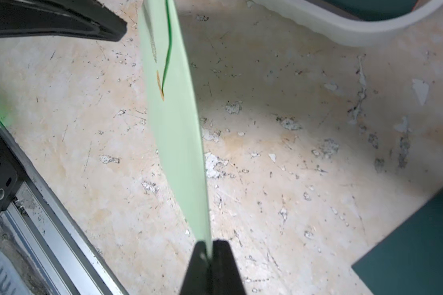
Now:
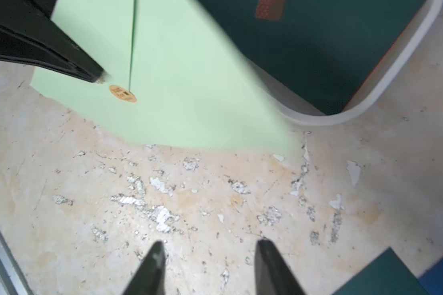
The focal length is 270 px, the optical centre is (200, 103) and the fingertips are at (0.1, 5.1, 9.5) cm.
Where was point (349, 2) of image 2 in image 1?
out of view
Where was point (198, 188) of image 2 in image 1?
[245, 130]
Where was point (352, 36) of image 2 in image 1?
out of view
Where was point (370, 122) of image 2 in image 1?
[436, 33]
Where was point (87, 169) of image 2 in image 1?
[129, 127]
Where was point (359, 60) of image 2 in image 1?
out of view
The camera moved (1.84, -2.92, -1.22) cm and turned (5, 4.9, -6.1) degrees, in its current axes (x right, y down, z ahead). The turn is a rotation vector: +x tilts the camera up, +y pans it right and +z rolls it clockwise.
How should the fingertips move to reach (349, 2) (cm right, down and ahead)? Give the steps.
In image 1: out of view, so can't triangulate
Depth by eye ≈ 23.1 cm
Right of the camera ≈ 12.7 cm
Down from the camera ≈ -8.1 cm
Offset = (right, down, depth) − fingertips = (12.7, -8.1, 23.1) − (0.1, 5.1, 9.5) = (12.6, -13.2, 13.6) cm
Would the fingertips close on that exact spot? no
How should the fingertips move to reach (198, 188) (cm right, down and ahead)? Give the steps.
In image 1: (245, 130)
Lens distortion: small, but non-square pixels can throw off triangulation
Depth by eye ≈ 26.6 cm
Right of the camera ≈ -0.2 cm
Down from the camera ≈ 7.8 cm
Offset = (right, down, depth) − fingertips = (-0.2, 7.8, 26.6) − (0.1, 5.1, 9.5) = (-0.3, 2.7, 17.1) cm
Would the fingertips close on that exact spot? no
